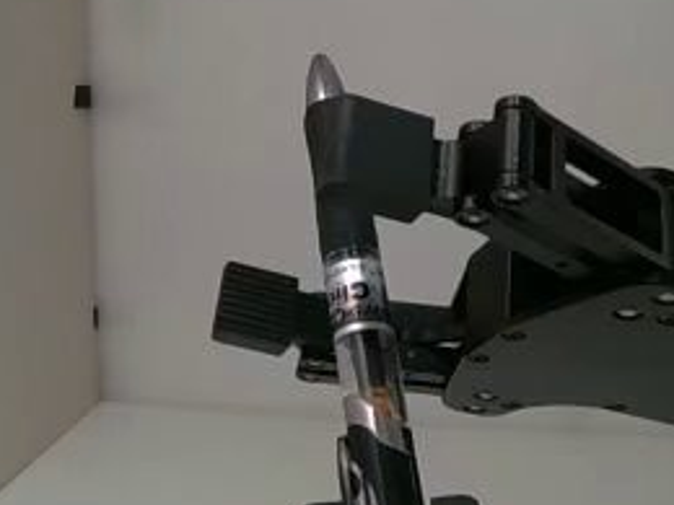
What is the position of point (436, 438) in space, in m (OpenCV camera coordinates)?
(0.081, 0.149, 0.833)

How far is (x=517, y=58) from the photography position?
77.2cm

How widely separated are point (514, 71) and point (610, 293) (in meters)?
0.60

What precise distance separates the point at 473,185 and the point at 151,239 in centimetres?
69.1

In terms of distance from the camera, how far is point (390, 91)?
79.1 cm

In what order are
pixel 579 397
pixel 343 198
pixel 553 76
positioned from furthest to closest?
1. pixel 553 76
2. pixel 579 397
3. pixel 343 198

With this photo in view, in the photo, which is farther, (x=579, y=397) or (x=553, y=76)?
(x=553, y=76)

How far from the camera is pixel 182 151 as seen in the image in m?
0.82

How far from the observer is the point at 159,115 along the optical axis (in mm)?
821

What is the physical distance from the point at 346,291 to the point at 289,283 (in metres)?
0.08

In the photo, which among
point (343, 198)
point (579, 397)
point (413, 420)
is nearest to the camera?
point (343, 198)

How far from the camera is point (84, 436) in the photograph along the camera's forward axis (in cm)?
81.4

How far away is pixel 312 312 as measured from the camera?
0.26 meters

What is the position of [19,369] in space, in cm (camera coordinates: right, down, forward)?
(-22.9, 8.3, 74.5)

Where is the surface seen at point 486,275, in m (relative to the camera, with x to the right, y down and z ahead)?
(0.034, 0.005, 0.231)

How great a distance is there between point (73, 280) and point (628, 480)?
455 mm

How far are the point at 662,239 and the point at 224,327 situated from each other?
0.354 ft

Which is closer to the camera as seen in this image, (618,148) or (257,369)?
(618,148)

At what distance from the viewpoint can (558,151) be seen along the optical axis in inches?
7.02

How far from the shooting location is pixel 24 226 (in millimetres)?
739

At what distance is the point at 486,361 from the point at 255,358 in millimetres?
640

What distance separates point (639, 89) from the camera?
2.513ft

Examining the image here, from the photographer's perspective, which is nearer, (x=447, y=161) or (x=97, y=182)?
(x=447, y=161)
